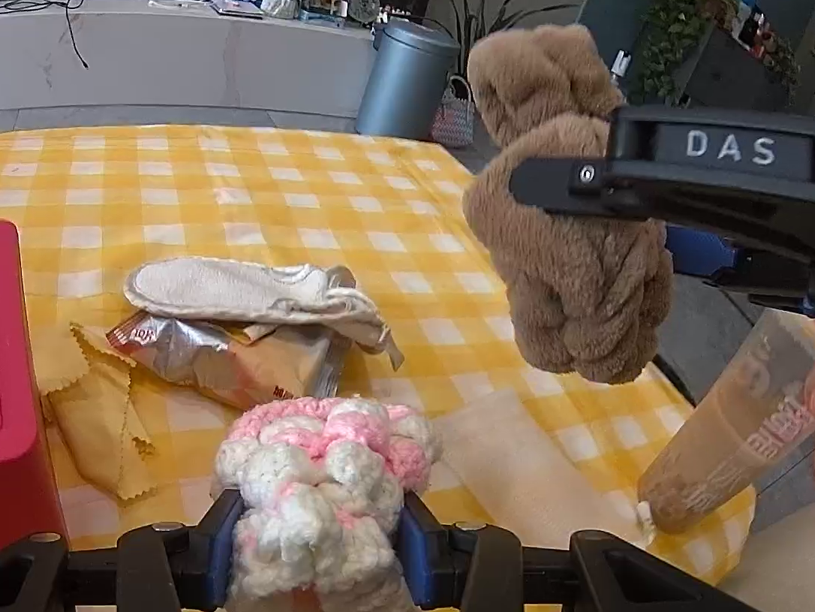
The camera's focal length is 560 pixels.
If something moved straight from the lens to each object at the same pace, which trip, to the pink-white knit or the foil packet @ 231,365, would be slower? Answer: the foil packet
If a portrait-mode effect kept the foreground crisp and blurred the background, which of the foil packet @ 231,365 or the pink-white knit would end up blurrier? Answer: the foil packet
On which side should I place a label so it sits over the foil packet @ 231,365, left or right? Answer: left
